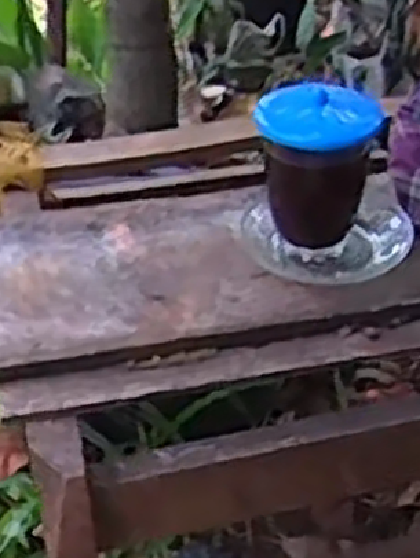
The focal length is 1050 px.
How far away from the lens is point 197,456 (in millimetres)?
652

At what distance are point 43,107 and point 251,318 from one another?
75.2cm

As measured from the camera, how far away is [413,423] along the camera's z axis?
0.68 meters

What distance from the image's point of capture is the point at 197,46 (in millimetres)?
2115

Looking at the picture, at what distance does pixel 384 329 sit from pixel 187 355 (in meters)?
0.13

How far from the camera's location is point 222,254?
74.2 centimetres

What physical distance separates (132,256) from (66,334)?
97mm

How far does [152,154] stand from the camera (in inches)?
35.31

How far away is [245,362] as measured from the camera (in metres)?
0.68

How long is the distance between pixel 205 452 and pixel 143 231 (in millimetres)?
193

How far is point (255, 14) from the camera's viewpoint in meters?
2.11

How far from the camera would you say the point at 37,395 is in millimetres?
648

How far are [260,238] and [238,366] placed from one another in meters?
0.10

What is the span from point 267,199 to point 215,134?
20.5cm

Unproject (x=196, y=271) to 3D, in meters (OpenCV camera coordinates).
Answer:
(-0.009, -0.005, 0.730)

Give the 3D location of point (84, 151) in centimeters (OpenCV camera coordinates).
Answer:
(-10.1, -10.3, 87.3)

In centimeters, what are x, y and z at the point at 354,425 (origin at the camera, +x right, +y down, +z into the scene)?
(9.4, 9.5, 67.1)

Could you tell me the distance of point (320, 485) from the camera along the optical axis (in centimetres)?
68.6
